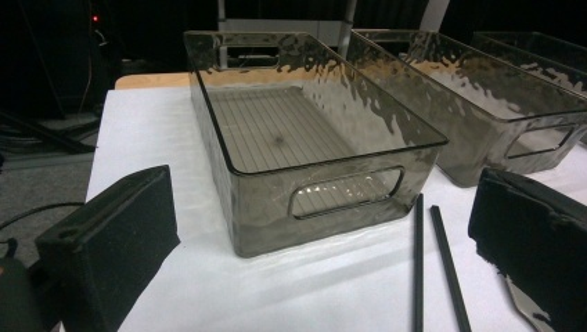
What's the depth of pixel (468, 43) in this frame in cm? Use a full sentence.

The image puts pixel (468, 43) at a depth of 51.4 cm.

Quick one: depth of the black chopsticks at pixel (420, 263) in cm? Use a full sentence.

From where the picture was taken, the black chopsticks at pixel (420, 263) are about 21.6 cm away.

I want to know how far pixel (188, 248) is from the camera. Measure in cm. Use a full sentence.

Along the camera's viewing axis, pixel (188, 248) is 20.9 cm out.

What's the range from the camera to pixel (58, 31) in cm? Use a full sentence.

The image puts pixel (58, 31) at a depth of 114.1 cm.

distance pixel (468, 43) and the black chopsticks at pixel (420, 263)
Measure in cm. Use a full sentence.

A string stretched from pixel (468, 43) to the black chopsticks at pixel (420, 263) would measure 46.2 cm.

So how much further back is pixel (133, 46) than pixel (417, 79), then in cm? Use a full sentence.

The front-to-back separation from pixel (417, 79) back to pixel (133, 46) is 126.1 cm.

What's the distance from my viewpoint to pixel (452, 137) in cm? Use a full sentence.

The camera is separated from pixel (452, 137) by 29.2 cm.

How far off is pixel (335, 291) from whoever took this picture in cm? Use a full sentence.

Pixel (335, 291) is at a depth of 19.5 cm.

